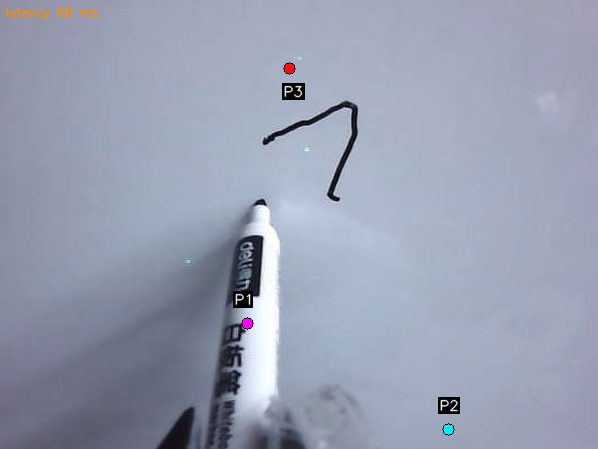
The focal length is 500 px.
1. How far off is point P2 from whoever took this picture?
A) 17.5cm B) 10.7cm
A) 17.5cm
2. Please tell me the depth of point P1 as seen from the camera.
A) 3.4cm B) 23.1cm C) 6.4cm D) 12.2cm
D) 12.2cm
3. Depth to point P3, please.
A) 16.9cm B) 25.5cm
A) 16.9cm
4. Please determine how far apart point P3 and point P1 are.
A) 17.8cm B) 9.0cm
B) 9.0cm
